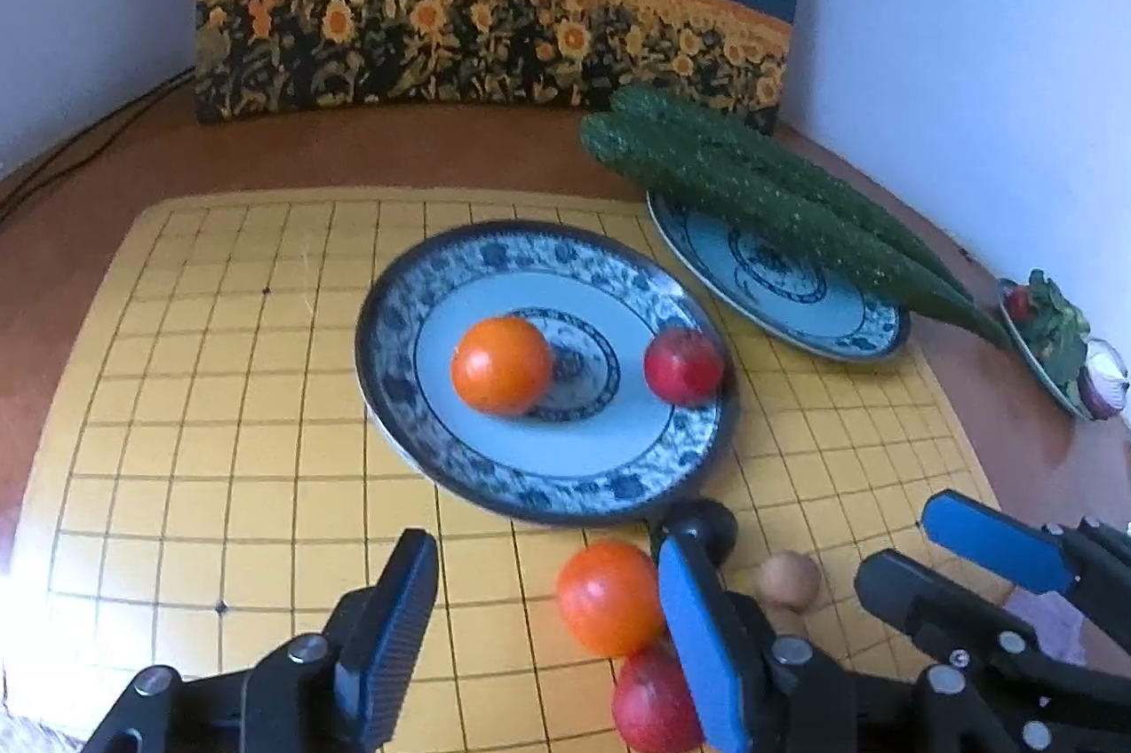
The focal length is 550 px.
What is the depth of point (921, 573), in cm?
10.6
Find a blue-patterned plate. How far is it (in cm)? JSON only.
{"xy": [600, 453], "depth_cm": 19.1}
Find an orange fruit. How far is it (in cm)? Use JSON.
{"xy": [501, 368], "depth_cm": 17.2}
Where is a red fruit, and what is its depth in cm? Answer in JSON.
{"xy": [654, 713], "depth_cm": 12.0}
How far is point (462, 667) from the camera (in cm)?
14.3
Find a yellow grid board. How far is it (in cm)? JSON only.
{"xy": [214, 488], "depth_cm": 15.5}
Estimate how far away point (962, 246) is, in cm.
44.5
